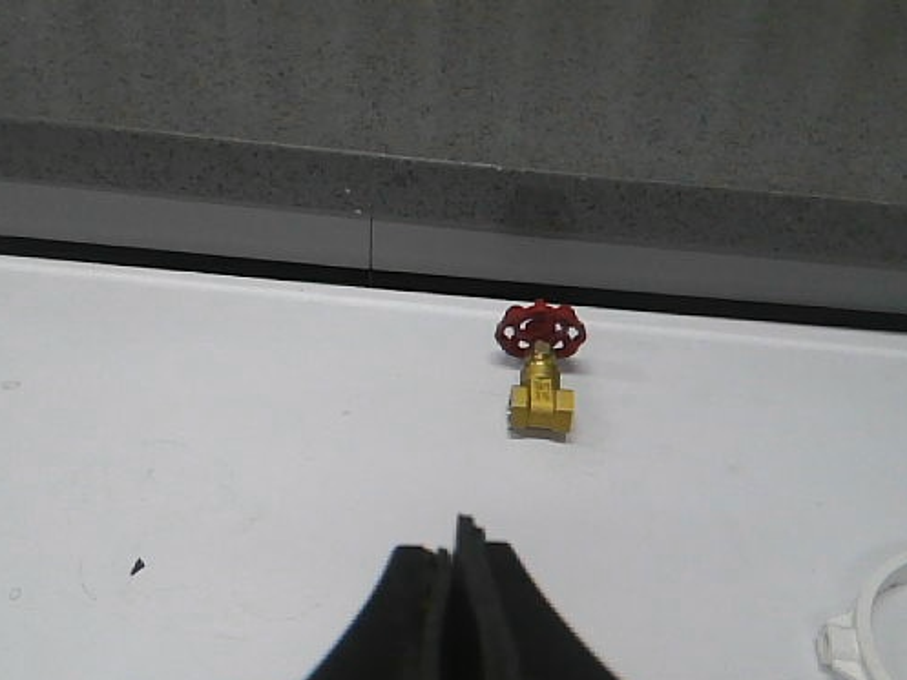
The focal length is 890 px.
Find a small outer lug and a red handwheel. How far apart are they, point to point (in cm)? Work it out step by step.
Small outer lug: pixel (845, 646), depth ≈ 39.2 cm
Red handwheel: pixel (550, 323), depth ≈ 50.4 cm
Offset in the image plane ≈ 18.9 cm
Depth offset = 50.4 - 39.2 = 11.2 cm
Straight-line distance = √(offset in the image plane² + depth offset²) = √(18.9² + 11.2²) = 22.0 cm
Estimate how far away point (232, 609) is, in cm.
39.7
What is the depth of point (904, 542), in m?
0.452
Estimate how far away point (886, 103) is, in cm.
59.4
